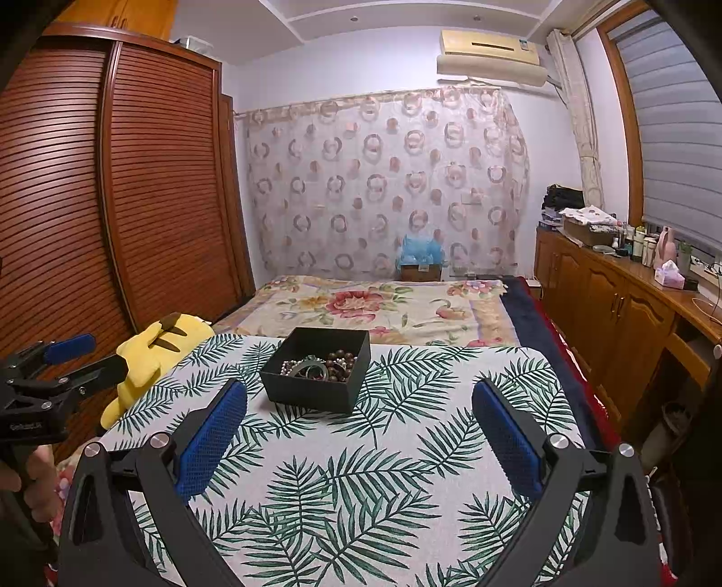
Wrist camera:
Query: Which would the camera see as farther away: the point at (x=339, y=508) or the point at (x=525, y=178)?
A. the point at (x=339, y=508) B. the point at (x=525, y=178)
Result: B
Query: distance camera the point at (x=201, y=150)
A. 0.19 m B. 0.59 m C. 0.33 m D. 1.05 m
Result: D
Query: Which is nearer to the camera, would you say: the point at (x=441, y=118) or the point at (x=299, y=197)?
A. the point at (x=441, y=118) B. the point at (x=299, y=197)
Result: A
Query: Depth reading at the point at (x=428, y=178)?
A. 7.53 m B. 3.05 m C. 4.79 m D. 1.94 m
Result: D
